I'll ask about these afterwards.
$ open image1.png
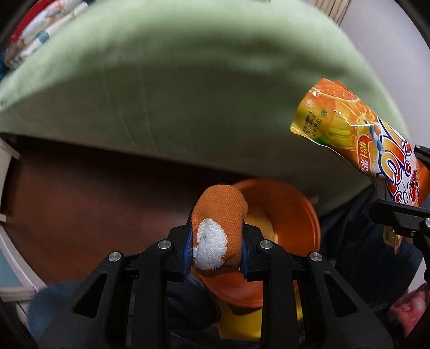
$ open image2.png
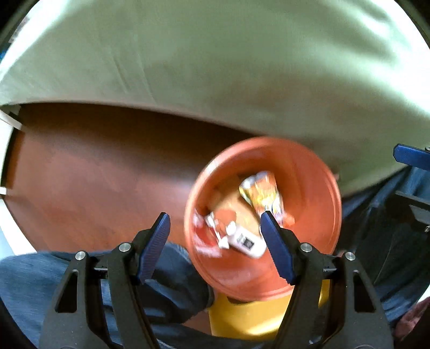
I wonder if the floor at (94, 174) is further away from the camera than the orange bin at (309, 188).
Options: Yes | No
Yes
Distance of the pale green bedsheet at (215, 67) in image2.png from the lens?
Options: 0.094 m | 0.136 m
0.136 m
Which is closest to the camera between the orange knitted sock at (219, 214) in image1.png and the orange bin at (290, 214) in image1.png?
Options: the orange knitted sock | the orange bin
the orange knitted sock
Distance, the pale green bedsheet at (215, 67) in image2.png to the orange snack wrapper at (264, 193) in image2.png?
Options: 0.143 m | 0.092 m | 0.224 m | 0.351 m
0.224 m
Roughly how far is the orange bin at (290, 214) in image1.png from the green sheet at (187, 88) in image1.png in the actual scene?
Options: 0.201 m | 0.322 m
0.322 m
